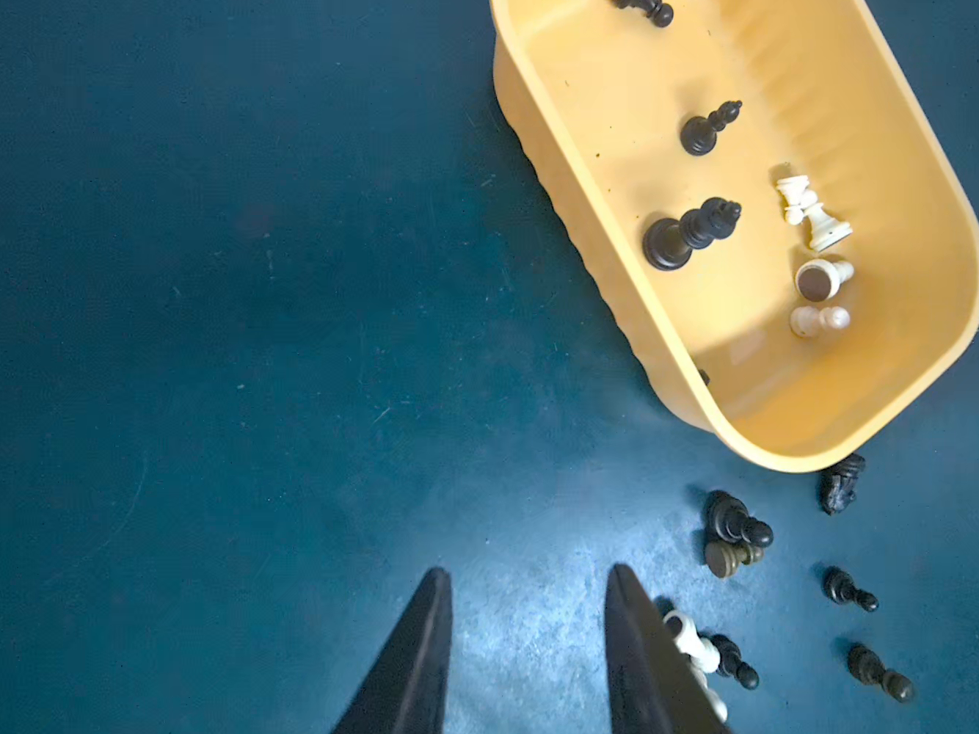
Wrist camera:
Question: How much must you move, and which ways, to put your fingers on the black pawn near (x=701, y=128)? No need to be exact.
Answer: 9 cm right, 6 cm up, 21 cm forward

